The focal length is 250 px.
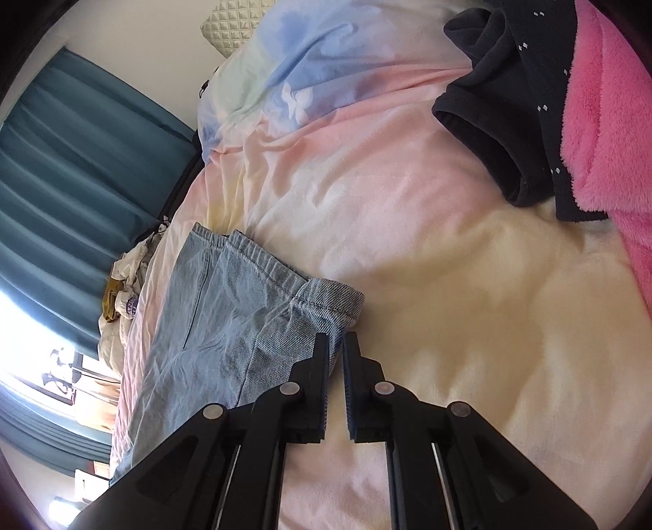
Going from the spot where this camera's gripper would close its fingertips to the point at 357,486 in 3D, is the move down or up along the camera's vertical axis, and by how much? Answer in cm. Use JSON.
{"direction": "down", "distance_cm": 8.7}

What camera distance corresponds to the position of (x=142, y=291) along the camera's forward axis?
0.59 meters

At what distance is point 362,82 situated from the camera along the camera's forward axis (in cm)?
21.2

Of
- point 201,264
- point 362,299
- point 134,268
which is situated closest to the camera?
point 362,299

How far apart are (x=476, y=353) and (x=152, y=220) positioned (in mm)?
1745

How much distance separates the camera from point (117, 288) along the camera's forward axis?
919mm

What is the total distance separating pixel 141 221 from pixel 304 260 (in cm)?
166.1

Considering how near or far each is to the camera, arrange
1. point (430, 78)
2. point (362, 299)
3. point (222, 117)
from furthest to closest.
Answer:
1. point (222, 117)
2. point (430, 78)
3. point (362, 299)

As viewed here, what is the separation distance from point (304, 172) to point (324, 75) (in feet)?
0.43

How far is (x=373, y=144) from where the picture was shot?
170mm

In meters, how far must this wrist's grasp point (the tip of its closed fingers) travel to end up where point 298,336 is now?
0.04

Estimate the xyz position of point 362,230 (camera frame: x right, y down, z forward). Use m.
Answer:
(0.020, -0.029, 0.167)

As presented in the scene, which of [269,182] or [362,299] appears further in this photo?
[269,182]

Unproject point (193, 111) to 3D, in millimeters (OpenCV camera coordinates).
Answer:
(-898, -1051, 1178)

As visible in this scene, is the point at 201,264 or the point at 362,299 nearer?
the point at 362,299

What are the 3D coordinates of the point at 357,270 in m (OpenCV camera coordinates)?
(0.017, -0.002, 0.163)

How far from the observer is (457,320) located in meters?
0.12

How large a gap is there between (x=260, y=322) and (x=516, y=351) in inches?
7.20

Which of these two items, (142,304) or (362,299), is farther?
(142,304)

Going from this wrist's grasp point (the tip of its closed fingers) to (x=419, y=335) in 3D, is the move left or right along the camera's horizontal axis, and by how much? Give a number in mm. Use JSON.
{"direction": "right", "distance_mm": 46}

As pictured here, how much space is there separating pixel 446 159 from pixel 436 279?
0.08m

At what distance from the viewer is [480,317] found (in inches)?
4.31

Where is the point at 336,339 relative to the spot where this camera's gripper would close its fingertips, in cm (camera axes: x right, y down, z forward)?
(0.2, 0.1, 1.0)

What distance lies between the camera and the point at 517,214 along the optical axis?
0.359ft

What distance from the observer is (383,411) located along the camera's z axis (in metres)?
0.07

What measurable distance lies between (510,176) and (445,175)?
0.04 m

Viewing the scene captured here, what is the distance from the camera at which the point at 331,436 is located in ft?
0.43
